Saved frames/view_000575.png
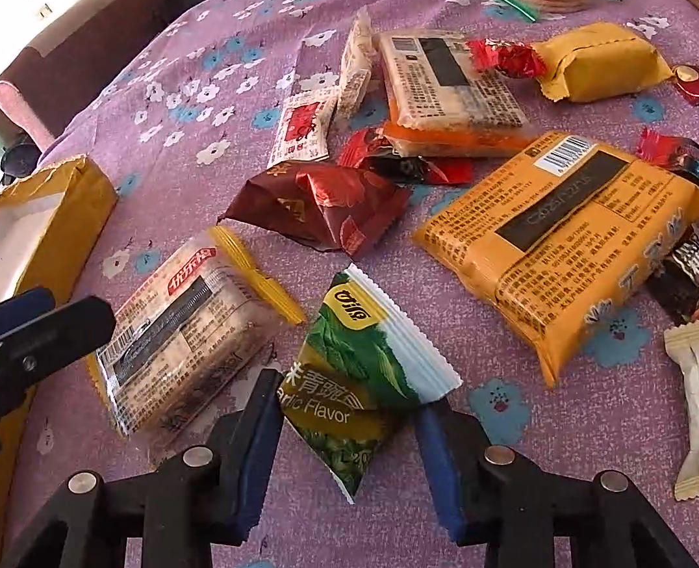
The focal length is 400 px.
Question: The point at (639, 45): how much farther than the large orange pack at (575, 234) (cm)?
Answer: 2.9

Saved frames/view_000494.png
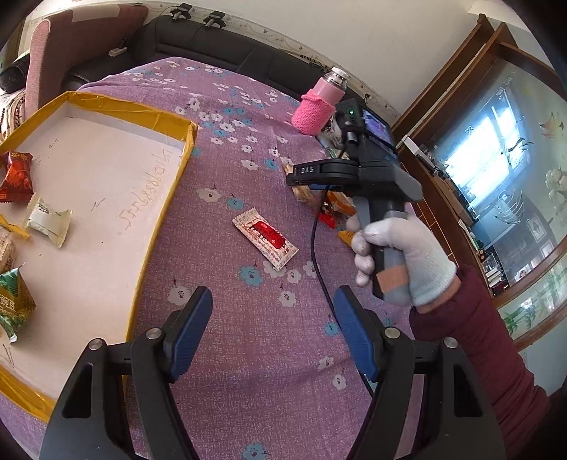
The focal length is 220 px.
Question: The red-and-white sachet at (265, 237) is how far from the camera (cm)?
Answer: 23.1

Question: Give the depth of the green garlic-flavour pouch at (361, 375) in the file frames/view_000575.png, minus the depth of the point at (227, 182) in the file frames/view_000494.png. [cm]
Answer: -16.0

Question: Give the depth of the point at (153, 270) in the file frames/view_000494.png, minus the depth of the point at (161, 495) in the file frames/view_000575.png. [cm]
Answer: 9.7

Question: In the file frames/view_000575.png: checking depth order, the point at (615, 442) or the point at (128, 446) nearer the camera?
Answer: point at (615, 442)

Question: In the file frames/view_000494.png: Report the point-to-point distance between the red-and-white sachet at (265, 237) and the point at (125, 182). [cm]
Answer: 16.2

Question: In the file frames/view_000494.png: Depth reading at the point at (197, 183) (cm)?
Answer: 24.0

